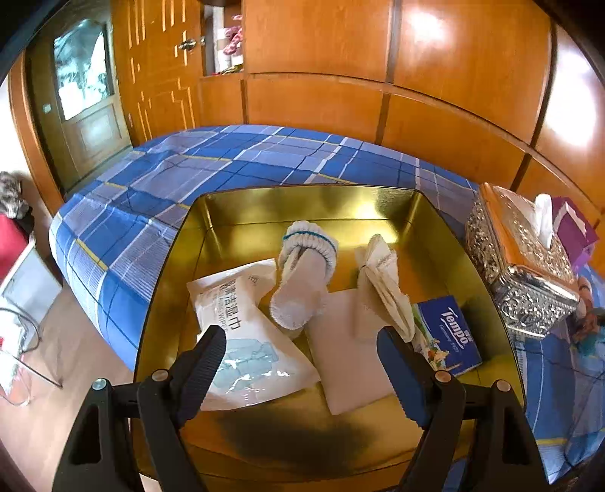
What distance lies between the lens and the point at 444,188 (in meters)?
0.368

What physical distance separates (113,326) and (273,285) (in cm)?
21.0

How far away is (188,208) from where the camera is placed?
0.314m

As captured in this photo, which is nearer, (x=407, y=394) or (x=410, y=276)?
(x=407, y=394)

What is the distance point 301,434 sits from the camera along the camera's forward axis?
138mm

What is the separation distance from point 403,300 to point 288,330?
88 mm

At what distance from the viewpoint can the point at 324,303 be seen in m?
0.181

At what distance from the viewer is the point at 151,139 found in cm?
121.4

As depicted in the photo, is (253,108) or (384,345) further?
(253,108)

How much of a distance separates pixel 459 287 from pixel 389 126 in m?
0.435

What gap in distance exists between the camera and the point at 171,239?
26.6 centimetres

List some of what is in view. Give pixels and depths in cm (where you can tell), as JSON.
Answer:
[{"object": "ornate silver tissue box", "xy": [521, 273]}, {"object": "bed", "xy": [227, 167], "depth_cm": 39.6}, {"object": "white sock", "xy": [302, 280], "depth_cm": 16.2}, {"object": "gold tin tray", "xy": [181, 273], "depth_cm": 20.2}, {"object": "cream cloth", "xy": [381, 284], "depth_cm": 17.9}, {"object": "flat white sheet", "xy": [351, 360], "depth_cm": 15.9}]

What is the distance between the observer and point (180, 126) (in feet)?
3.544

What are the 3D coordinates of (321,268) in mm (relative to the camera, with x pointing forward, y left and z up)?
(187, -17, -3)

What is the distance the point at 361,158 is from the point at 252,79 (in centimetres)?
39.3

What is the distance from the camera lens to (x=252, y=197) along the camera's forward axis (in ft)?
0.843

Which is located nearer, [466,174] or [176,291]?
[176,291]

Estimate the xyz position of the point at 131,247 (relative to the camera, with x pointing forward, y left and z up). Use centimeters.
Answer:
(25.7, 23.2, 2.4)
